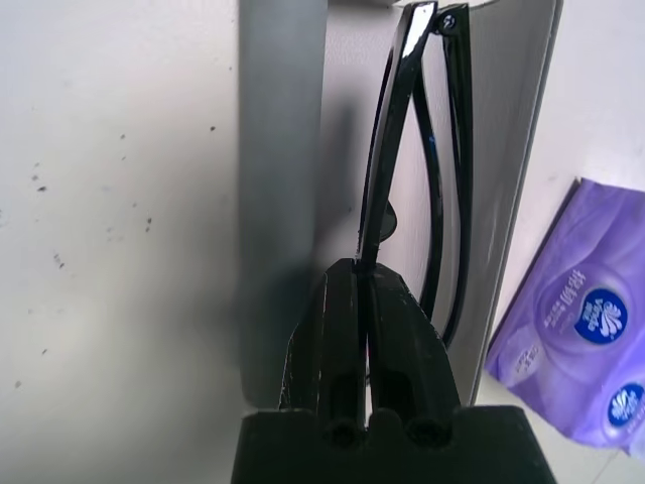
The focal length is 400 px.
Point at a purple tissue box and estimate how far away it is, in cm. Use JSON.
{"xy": [567, 352], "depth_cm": 19.2}
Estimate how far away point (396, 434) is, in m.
0.060
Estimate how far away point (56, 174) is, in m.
0.126
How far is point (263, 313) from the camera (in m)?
0.170
